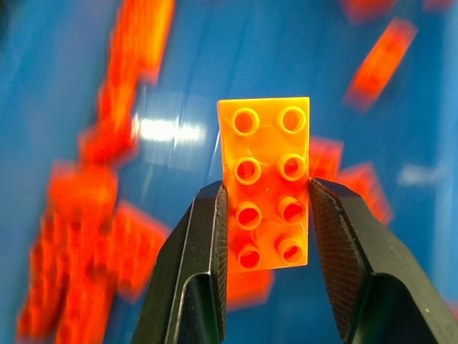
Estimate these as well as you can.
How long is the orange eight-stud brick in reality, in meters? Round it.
0.06
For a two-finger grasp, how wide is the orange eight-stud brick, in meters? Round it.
0.03
